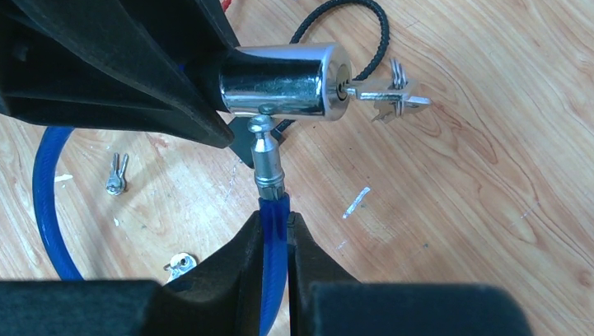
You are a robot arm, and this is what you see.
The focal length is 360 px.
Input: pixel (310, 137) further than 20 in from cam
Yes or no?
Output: No.
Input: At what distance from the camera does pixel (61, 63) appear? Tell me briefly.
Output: Estimated at 4.3 in.
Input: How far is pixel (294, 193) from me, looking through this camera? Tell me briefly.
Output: I'd say 9.7 in.
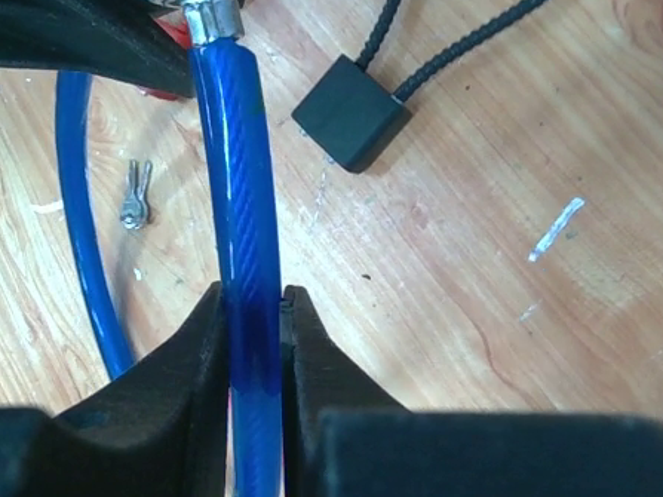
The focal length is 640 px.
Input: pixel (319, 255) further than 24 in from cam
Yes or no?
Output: No.
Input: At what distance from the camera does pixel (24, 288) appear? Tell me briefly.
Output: Estimated at 13.3 in.
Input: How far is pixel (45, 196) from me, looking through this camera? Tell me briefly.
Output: I'd say 13.0 in.
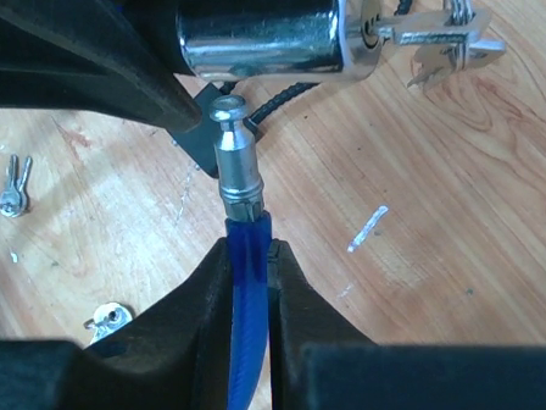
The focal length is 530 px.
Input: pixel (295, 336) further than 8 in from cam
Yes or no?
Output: No.
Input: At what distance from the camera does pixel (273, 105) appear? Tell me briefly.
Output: Estimated at 9.5 in.
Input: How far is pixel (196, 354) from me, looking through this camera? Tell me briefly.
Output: I'd say 3.1 in.
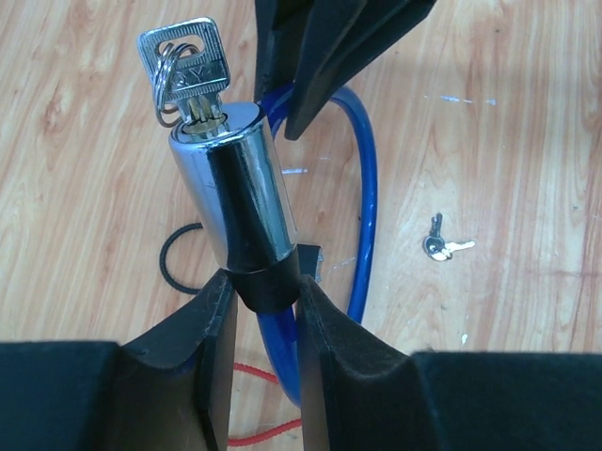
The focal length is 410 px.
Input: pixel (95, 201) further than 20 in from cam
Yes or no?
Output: No.
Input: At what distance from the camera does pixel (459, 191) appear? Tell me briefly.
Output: Estimated at 12.9 in.
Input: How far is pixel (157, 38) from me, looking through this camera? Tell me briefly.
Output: I'd say 3.3 in.
